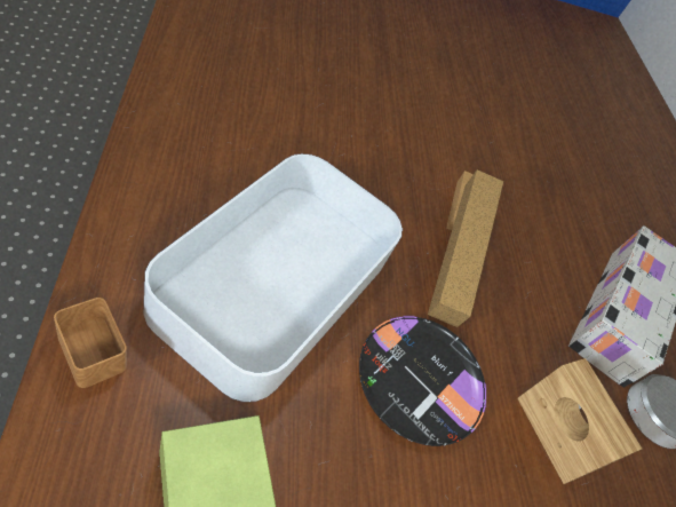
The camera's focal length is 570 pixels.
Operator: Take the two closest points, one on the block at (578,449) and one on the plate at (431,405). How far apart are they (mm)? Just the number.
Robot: 47
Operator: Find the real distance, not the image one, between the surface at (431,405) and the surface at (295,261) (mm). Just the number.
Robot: 235
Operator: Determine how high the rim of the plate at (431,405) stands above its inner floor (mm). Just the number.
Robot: 8
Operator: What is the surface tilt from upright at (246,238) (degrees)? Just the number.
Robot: 90
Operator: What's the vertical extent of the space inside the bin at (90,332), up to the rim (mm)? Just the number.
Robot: 40
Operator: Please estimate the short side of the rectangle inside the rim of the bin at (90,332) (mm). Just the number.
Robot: 45
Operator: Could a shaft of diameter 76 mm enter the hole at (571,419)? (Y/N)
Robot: N.
